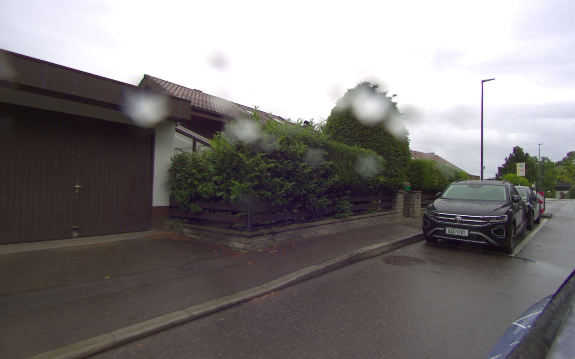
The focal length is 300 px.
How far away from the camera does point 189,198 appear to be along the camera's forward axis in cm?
667

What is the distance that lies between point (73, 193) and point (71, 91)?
1835 mm

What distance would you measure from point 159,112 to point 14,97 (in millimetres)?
2375

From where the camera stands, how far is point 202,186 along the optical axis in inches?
251

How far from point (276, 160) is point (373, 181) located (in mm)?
3761

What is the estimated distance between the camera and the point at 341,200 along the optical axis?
25.9ft

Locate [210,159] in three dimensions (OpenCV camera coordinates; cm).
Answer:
(-156, -35, 635)

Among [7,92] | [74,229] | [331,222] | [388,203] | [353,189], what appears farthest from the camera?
[388,203]

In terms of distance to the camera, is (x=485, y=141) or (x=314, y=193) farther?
(x=485, y=141)

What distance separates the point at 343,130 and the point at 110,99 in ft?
21.7

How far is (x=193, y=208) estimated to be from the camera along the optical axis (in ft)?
21.3

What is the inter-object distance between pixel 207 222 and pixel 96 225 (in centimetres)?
220

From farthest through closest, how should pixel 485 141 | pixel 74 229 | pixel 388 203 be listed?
pixel 485 141 → pixel 388 203 → pixel 74 229

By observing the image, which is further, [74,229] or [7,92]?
[74,229]

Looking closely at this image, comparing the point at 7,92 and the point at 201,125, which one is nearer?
the point at 7,92

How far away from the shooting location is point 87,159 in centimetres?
582

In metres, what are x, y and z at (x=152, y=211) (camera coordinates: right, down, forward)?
(-2.99, 0.79, 6.77)

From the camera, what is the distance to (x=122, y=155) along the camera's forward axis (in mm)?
6350

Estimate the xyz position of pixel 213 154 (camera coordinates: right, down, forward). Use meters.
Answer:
(-1.43, -0.42, 6.05)

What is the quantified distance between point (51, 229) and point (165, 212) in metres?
2.19

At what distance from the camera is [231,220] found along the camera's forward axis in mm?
6057

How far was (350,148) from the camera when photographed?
7931 mm

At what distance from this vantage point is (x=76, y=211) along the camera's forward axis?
5.66m
